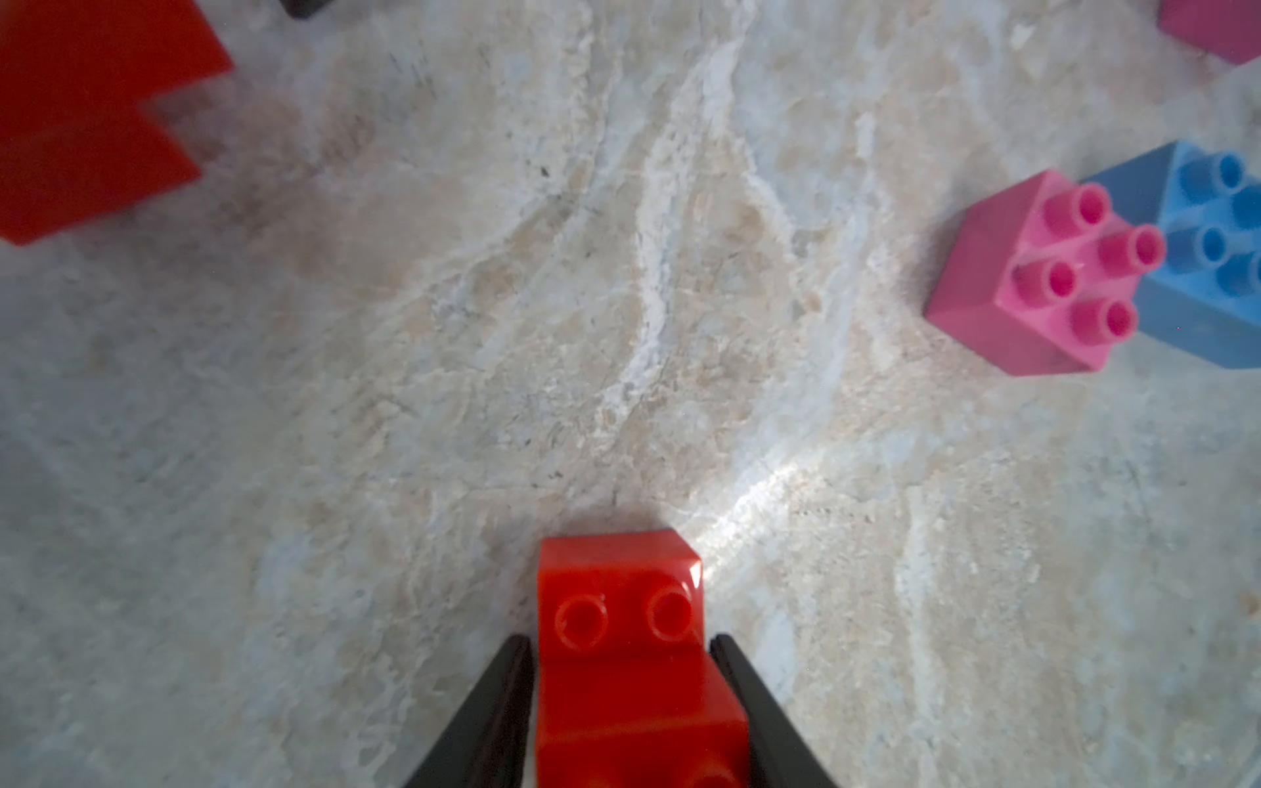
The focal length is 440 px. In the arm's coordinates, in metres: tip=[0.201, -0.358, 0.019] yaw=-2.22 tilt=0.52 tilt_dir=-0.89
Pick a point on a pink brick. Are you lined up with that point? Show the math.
Pink brick: pixel (1048, 261)
Spot straight below the gripper: (621, 650)
Offset right in the picture ≈ 0.087 m
Offset up in the picture ≈ 0.077 m
Picture right, in the arm's axes = (cos(yaw), sin(yaw)) = (cos(-2.22), sin(-2.22)) = (-0.605, -0.797)
Picture up, in the arm's axes = (-sin(yaw), cos(yaw)) = (0.797, -0.605)
Move = offset right × picture right + offset up × picture up = 0.087 × (-0.605, -0.797) + 0.077 × (0.797, -0.605) = (0.009, -0.116) m
Goal = tip + move = (0.201, -0.358) + (0.009, -0.116) = (0.210, -0.474) m
Distance to move = √(0.009² + (-0.116)²) = 0.116 m
Lined up (within 0.02 m)? 0.116 ≥ 0.02, so no
